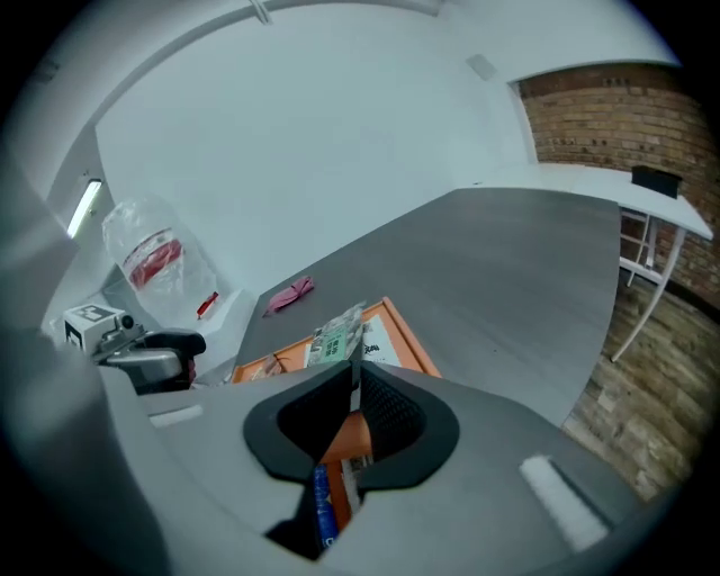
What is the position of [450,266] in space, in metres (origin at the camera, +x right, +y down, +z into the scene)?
(0.189, -0.033, 0.327)

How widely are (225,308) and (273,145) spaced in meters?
0.607

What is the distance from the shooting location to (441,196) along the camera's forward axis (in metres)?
0.780

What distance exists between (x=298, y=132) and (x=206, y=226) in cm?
51.0

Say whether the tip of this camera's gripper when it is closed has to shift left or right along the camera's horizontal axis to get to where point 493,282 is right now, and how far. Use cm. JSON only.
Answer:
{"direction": "right", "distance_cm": 23.0}

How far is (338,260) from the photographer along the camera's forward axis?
0.623 meters

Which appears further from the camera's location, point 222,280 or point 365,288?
point 222,280

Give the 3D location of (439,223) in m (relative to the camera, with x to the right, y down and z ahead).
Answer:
(0.266, -0.195, 0.519)

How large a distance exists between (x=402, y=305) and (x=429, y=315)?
0.057 m

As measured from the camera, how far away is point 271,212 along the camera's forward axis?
59.4cm

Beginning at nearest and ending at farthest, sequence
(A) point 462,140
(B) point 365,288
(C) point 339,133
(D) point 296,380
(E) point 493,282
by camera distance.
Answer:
(D) point 296,380 < (E) point 493,282 < (B) point 365,288 < (C) point 339,133 < (A) point 462,140

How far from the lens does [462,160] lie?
0.741 meters

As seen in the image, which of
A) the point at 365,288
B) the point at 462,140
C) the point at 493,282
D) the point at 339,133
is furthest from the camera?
the point at 462,140

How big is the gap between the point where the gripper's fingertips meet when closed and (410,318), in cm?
18.4

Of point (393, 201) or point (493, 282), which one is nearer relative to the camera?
point (493, 282)

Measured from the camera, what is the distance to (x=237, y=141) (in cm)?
44.0

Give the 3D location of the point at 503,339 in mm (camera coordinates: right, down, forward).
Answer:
(179, 71, 169)

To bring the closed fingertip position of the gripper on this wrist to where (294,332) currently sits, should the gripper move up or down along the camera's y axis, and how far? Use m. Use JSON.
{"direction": "down", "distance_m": 0.062}

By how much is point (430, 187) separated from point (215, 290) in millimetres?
1023

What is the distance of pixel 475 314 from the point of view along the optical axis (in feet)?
0.711

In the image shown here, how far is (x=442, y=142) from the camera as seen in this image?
674mm

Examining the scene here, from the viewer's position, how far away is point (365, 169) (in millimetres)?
637

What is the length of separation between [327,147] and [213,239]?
57.9 centimetres

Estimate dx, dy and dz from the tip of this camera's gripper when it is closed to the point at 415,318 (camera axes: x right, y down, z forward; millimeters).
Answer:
(98, 6, 155)

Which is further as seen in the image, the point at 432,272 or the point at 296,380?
the point at 432,272

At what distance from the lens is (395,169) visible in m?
0.672

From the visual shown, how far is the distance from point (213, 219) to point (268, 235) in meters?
0.235
